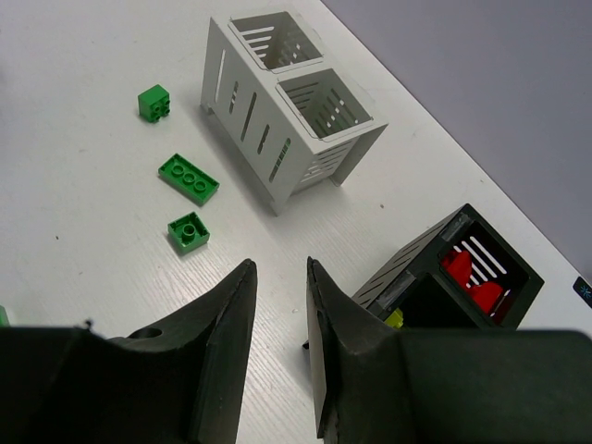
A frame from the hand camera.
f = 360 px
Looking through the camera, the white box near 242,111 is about 40.2 cm away.
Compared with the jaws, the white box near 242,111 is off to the left.
